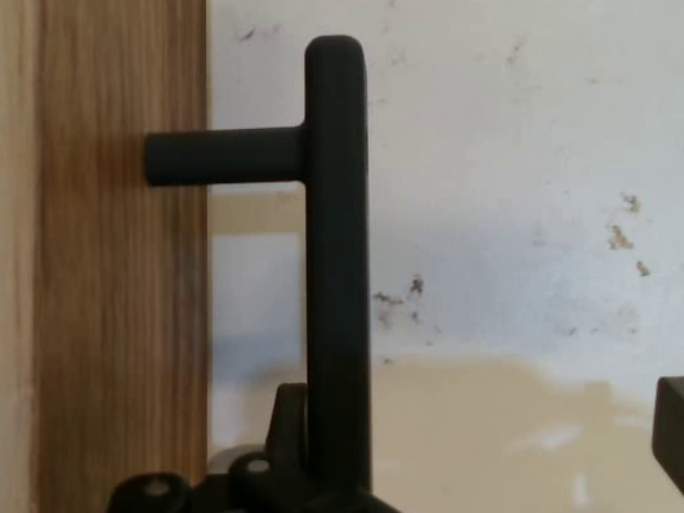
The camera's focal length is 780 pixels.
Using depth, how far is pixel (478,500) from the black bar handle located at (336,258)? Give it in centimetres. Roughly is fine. 11 centimetres
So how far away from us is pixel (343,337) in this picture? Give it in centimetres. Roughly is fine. 17 centimetres
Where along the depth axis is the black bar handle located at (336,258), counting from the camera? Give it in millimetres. 174 millimetres
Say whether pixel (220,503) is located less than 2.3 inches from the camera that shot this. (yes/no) no
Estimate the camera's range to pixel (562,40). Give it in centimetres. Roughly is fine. 25 centimetres
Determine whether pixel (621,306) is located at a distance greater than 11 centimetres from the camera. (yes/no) yes
